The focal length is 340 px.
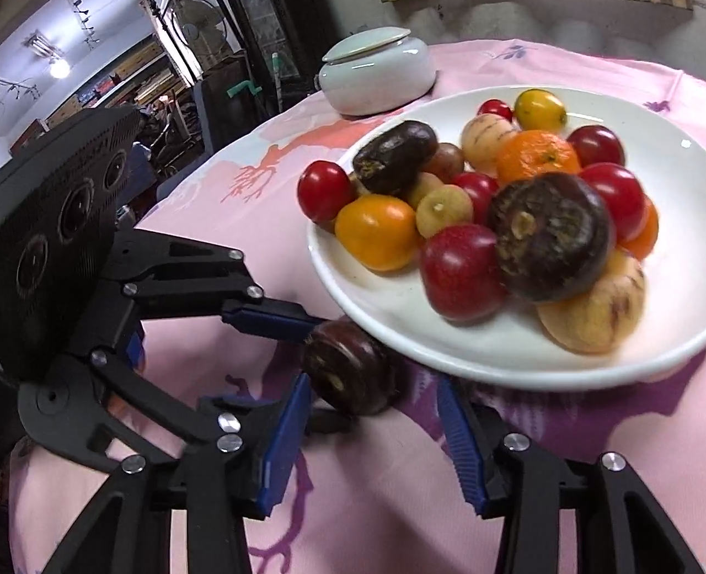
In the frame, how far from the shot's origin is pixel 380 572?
9.2cm

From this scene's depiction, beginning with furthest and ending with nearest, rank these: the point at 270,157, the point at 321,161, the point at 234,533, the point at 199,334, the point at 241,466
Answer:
1. the point at 270,157
2. the point at 199,334
3. the point at 321,161
4. the point at 241,466
5. the point at 234,533

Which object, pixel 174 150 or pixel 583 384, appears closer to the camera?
pixel 583 384

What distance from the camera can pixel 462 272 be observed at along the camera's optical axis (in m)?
0.119

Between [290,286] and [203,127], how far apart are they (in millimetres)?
1981

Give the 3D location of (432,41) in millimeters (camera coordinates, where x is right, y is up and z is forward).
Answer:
(250, 826, 896)

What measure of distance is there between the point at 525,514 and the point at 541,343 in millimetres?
82

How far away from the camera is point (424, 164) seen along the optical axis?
0.153 meters

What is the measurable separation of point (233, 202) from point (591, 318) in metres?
0.323

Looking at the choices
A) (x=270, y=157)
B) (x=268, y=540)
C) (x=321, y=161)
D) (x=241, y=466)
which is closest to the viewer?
(x=241, y=466)

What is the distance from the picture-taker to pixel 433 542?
0.306ft

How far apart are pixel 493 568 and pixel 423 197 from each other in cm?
16.2

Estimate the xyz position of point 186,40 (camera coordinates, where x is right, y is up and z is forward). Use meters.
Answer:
(-1.034, 1.486, 1.463)

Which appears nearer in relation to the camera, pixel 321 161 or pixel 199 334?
pixel 321 161

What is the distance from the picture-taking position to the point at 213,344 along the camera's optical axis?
0.669 feet

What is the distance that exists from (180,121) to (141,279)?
143.81 inches

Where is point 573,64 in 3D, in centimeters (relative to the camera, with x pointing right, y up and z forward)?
(25.5, 26.7, 27.3)

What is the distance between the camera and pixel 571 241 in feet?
0.256

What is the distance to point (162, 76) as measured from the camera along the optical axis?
10.619 feet

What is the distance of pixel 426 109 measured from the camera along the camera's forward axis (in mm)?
243

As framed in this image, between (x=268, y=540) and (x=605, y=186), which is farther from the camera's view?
(x=268, y=540)

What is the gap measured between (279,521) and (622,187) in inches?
7.35

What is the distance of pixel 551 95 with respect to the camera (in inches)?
7.18
